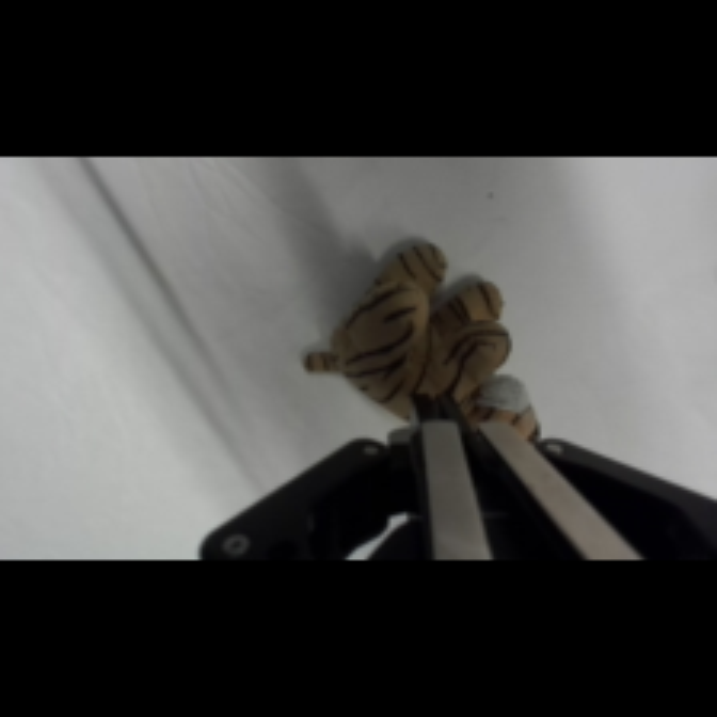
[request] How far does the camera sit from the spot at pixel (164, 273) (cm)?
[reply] 22.7
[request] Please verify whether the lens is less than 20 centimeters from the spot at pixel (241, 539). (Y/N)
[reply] Y
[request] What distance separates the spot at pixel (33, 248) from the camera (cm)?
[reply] 22.0
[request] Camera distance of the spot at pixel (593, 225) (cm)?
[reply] 23.3
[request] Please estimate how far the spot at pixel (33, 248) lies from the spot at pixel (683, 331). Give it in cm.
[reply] 40.0
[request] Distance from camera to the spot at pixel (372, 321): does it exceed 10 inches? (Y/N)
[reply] N
